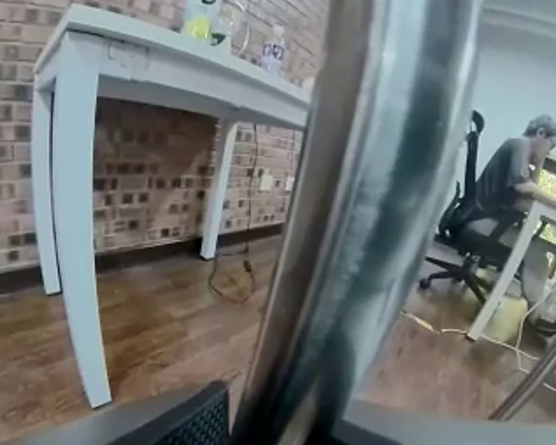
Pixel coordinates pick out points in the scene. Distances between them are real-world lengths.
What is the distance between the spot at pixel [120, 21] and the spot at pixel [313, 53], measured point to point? around 1555 millimeters
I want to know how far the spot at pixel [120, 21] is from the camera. around 258 millimeters
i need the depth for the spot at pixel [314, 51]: around 1531 millimeters
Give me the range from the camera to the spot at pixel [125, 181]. around 913 millimeters
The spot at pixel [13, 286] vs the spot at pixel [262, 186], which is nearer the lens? the spot at pixel [13, 286]
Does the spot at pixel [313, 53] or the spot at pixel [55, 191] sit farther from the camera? the spot at pixel [313, 53]
